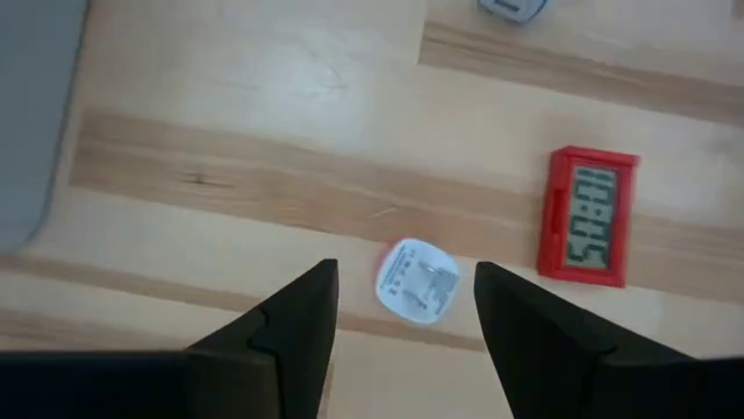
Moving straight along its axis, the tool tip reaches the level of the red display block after 6.7 centimetres.
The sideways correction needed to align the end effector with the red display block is 9.0 centimetres to the right.
